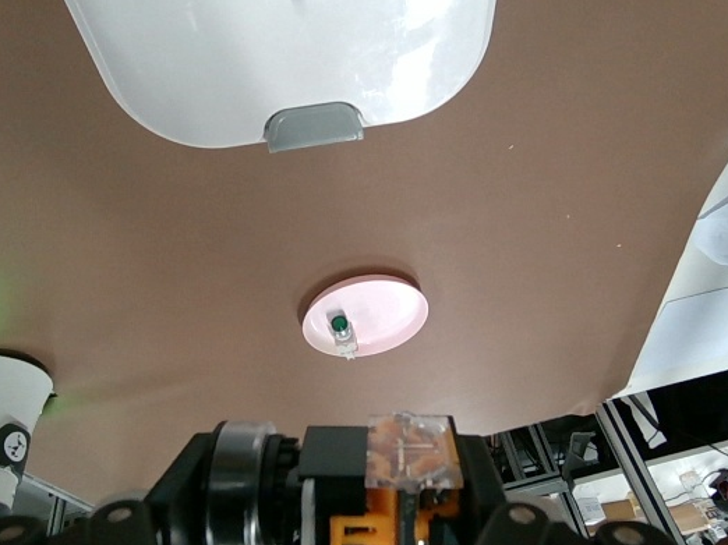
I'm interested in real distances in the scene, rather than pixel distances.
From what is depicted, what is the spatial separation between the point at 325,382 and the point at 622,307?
52.8 centimetres

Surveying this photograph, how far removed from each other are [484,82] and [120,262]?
1.490ft

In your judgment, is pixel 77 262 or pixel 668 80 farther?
pixel 77 262

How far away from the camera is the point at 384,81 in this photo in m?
0.341

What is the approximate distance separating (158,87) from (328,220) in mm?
337

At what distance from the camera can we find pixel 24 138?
0.495m

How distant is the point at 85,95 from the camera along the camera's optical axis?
47.3 cm

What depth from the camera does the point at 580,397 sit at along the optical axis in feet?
3.915

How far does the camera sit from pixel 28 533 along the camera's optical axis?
10.5 centimetres

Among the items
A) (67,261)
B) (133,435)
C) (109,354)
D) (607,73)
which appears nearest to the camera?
(607,73)

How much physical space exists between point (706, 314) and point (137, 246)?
3.279 feet

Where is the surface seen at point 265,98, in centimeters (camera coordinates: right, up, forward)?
(-6.1, 10.8, 33.5)

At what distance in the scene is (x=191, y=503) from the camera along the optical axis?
0.131 meters

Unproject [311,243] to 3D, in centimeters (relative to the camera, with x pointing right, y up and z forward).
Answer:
(-6.4, 3.6, 66.7)

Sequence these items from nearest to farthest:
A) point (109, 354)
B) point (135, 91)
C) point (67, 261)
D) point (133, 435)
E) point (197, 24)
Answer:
point (197, 24), point (135, 91), point (67, 261), point (109, 354), point (133, 435)

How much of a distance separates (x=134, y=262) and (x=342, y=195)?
0.850 feet

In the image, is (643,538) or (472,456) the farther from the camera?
(472,456)

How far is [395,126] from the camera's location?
21.79 inches

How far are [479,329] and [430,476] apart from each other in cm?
78.9

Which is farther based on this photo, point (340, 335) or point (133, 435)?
point (133, 435)

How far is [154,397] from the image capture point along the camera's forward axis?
876 millimetres

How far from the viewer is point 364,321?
0.795m

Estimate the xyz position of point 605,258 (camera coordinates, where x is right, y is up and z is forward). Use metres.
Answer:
(0.363, 0.021, 0.804)
